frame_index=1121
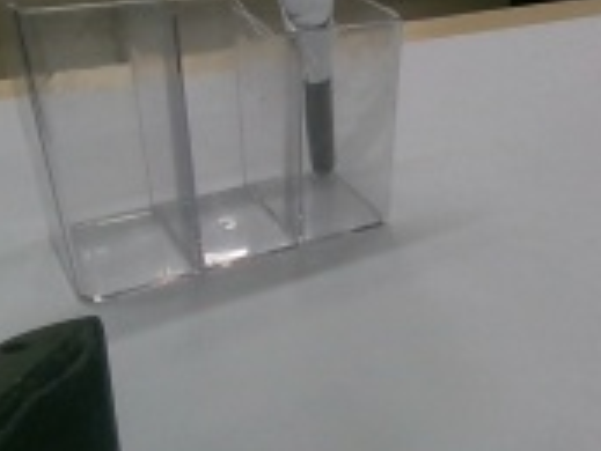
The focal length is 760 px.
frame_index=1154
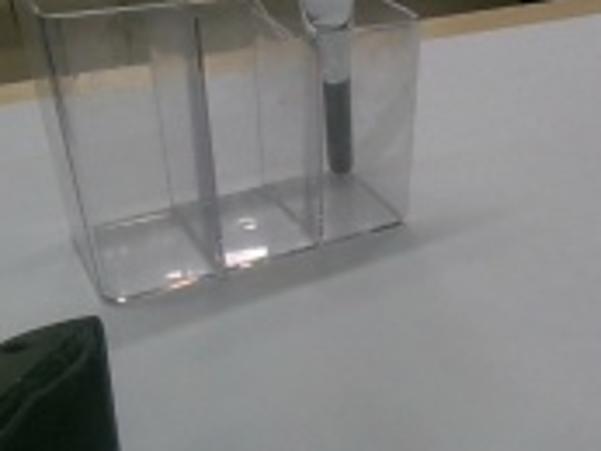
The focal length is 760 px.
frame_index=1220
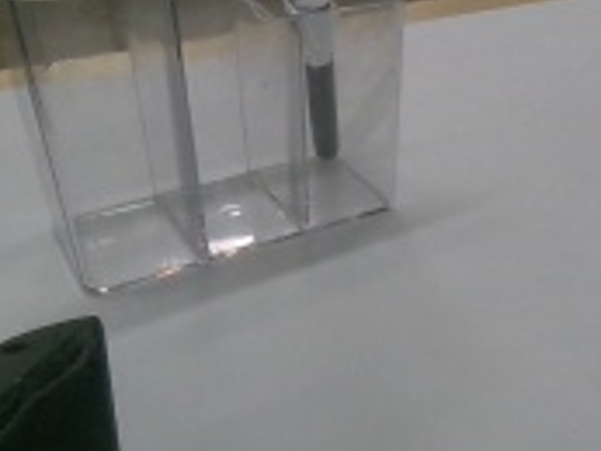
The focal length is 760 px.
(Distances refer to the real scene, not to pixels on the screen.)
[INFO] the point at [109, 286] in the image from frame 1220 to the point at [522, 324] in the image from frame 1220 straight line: 14.3 cm
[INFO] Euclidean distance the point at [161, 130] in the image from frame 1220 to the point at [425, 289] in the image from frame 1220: 10.5 cm
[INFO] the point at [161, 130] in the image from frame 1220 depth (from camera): 25.1 cm
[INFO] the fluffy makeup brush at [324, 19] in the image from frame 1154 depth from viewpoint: 25.8 cm
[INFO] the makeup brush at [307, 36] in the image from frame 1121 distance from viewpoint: 25.9 cm
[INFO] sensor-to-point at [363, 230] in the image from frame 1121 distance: 31.5 cm
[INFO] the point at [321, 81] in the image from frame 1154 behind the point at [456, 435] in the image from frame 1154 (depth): 5.0 cm
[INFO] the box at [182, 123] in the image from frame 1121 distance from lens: 25.5 cm
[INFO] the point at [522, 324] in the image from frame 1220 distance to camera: 24.9 cm
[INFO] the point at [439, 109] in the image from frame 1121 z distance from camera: 42.6 cm
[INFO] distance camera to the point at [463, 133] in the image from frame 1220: 37.6 cm
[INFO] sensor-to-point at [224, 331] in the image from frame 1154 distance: 26.3 cm
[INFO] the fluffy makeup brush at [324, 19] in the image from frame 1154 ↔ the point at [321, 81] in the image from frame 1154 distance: 2.1 cm
